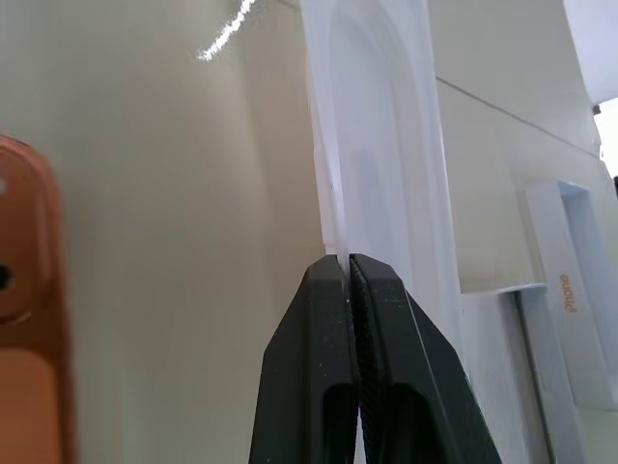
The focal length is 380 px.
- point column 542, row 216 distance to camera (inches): 12.9
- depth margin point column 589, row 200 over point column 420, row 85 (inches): 7.3
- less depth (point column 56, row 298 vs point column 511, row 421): point column 56, row 298
